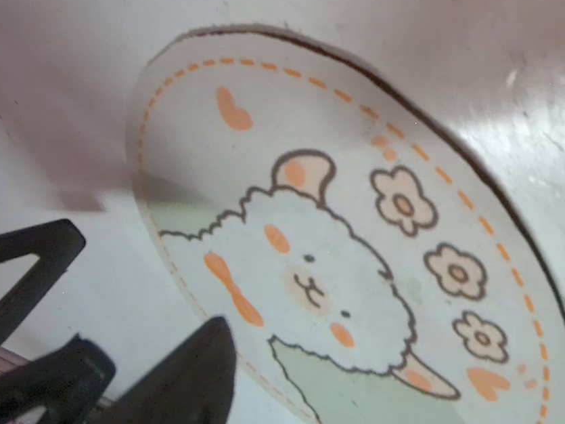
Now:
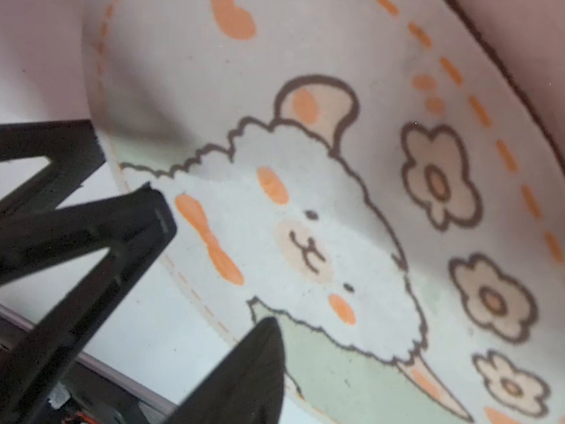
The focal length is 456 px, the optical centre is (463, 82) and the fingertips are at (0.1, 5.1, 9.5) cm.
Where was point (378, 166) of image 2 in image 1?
[357, 206]
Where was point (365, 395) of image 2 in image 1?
[370, 412]
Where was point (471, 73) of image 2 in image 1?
[408, 130]
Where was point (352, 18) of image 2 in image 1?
[320, 107]
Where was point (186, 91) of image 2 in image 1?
[206, 171]
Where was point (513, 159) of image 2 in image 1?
[448, 176]
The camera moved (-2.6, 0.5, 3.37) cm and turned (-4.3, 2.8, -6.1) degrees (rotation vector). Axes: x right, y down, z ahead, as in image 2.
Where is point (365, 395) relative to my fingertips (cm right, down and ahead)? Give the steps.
Same point in image 1: (370, 412)
Lens distortion: small
Without the rotation = (370, 412) rotated by (4.3, -2.8, 6.1) degrees = (320, 354)
Disparity in x = 320 - 365 = -45 px
Pixels from centre = 320 - 463 = -143 px
Depth = (focal length · move right - pixels from centre · move ahead) / disparity = (456 · (-2.6) - (-143) · 3.37) / (-45) = (-1185.6 - (-481.91)) / (-45) = -703.69 / (-45) = 15.6 cm
Right of the camera ≈ -3.4 cm
Down from the camera ≈ 10.0 cm
From the fingertips = (right, down, depth) - fingertips = (-3.4, 10.0, 15.6) - (0.1, 5.1, 9.5) = (-3.5, 4.9, 6.1) cm
Between the fingers? no
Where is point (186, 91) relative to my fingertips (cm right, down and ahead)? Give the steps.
Same point in image 1: (206, 171)
Lens distortion: small, but non-square pixels can throw off triangulation
Depth ≈ 12.6 cm
Right of the camera = (x - centre x) · depth / focal length = (186 - 463) · 12.6 / 456 = -7.7 cm
Down from the camera = (y - centre y) · depth / focal length = (91 - 82) · 12.6 / 456 = 0.2 cm
From the fingertips = (right, down, depth) - fingertips = (-7.7, 0.2, 12.6) - (0.1, 5.1, 9.5) = (-7.8, -4.9, 3.1) cm
Between the fingers? no
